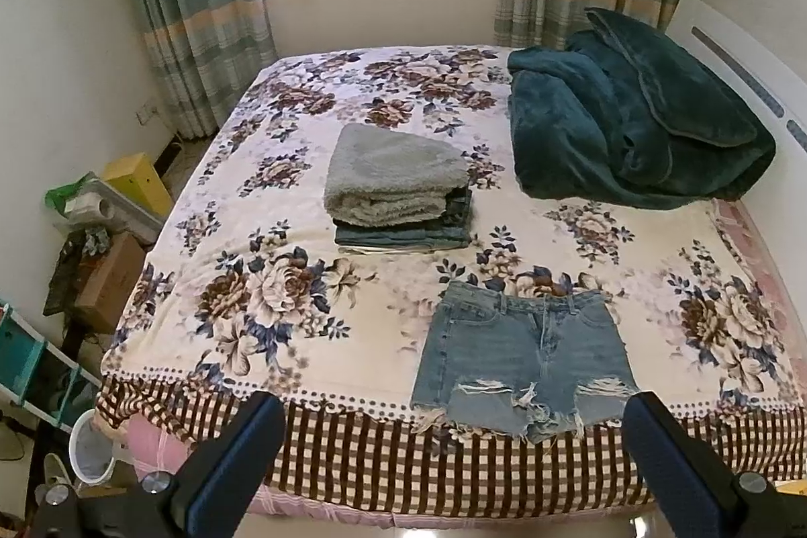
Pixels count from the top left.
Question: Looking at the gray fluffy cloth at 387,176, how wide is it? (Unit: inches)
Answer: 10.2 in

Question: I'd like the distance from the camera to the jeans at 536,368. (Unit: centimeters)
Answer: 80.1 cm

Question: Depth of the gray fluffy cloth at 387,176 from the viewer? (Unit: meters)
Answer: 0.814 m

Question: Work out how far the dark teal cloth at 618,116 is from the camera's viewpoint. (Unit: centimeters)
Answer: 103.6 cm

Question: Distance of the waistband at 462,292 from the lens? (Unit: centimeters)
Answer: 91.3 cm

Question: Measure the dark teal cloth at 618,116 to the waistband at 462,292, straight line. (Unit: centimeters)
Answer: 67.2 cm

